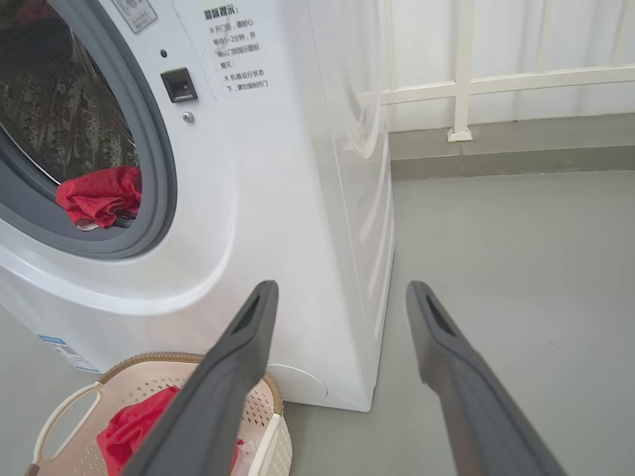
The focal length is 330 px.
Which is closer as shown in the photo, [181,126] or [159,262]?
[181,126]

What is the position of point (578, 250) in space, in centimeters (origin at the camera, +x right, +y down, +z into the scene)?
(57.4, 2.6, 68.0)

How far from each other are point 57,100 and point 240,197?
578 mm

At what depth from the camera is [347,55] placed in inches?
13.23

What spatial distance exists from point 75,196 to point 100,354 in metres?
0.30

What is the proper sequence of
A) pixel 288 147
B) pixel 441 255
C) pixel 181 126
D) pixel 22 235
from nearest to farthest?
pixel 288 147, pixel 181 126, pixel 22 235, pixel 441 255

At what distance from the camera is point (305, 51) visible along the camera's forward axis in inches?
8.99

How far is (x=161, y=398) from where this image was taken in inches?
15.34

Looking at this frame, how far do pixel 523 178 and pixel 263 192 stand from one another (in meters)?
0.98

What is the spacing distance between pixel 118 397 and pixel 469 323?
0.60m

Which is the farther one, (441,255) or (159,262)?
(441,255)

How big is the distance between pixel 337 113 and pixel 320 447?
456 millimetres

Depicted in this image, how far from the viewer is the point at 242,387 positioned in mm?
75

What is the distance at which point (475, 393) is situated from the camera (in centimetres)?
6.6

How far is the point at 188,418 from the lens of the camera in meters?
0.06

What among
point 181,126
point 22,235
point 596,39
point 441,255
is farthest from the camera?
point 596,39

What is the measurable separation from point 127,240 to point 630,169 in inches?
49.08

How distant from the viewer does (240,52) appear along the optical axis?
0.21 metres

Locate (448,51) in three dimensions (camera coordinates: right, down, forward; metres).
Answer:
(0.418, -0.594, 1.057)

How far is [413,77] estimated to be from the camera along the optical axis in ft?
3.70

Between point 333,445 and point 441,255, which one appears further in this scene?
point 441,255

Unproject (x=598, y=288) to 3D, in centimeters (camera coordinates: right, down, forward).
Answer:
(54.3, 9.6, 58.8)

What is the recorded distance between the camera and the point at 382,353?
571mm
